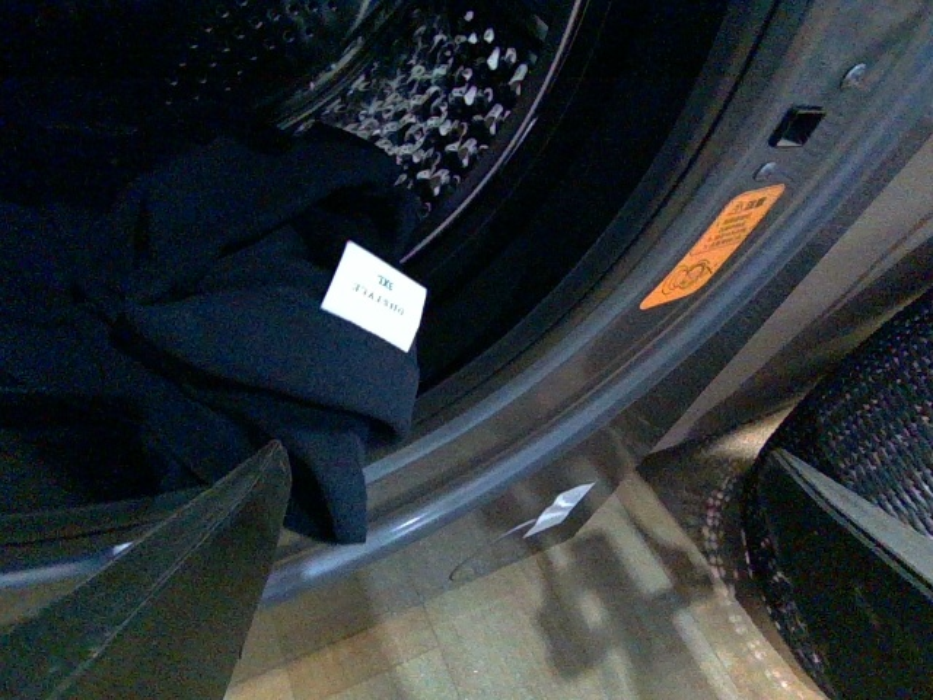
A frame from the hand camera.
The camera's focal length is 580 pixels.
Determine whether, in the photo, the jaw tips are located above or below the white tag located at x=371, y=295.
In the photo, the jaw tips are below the white tag located at x=371, y=295.
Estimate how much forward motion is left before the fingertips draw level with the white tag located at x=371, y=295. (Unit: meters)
Close to 0.116 m.
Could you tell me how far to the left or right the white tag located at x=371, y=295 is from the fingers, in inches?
Close to 1.7 in to the left.
